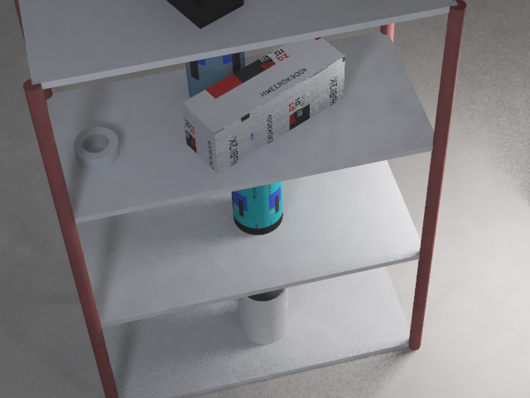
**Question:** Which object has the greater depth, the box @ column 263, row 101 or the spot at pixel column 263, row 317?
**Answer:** the spot at pixel column 263, row 317

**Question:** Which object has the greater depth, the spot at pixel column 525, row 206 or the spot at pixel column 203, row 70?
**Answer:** the spot at pixel column 525, row 206

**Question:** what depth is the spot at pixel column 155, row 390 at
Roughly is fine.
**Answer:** around 1.7 meters

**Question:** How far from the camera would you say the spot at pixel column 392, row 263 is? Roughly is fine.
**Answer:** around 1.6 meters

